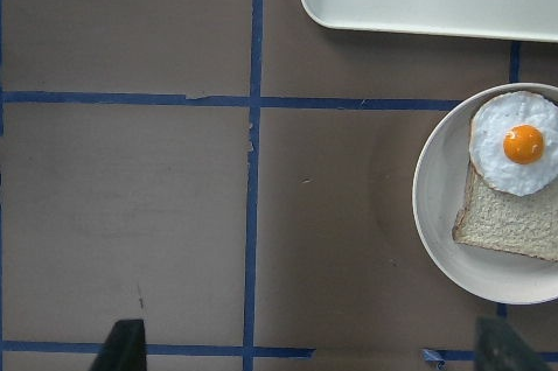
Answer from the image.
Q: What direction, left or right, puts the gripper in line with the bread?
A: The bread? right.
Q: Moving forward 80 cm along where it's aimed, does the hand stay short of the bread?
A: No.
